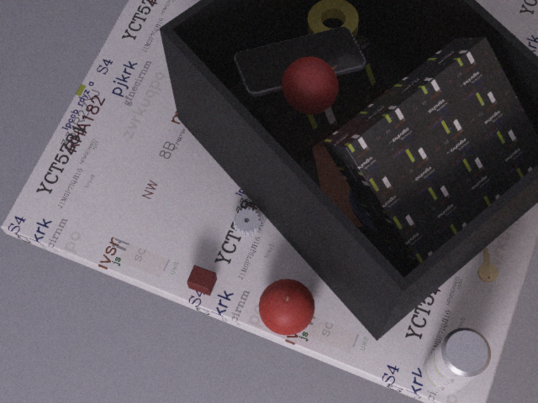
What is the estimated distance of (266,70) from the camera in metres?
1.040

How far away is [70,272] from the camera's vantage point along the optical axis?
6.425 ft

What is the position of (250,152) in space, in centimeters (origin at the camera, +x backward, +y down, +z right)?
(-96.9, -5.6, -2.2)

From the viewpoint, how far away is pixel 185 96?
104.9 centimetres

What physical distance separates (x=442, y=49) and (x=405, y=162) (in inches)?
6.04

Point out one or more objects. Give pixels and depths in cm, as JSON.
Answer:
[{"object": "phone", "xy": [277, 57], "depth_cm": 105.2}]

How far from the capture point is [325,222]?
35.55 inches

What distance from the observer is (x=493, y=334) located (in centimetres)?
104.3

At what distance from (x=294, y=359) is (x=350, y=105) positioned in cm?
90.3

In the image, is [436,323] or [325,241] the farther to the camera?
[436,323]

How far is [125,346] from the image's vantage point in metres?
1.894

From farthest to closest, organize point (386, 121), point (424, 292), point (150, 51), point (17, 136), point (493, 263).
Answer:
point (17, 136)
point (150, 51)
point (493, 263)
point (424, 292)
point (386, 121)

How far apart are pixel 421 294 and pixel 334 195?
19.5 centimetres

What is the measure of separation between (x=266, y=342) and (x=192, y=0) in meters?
0.912

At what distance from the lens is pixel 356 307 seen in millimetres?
1018

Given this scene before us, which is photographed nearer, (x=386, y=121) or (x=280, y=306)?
(x=386, y=121)

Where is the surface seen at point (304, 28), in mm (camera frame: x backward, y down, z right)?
(-1186, -243, 50)

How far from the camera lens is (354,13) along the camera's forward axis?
1.098 meters
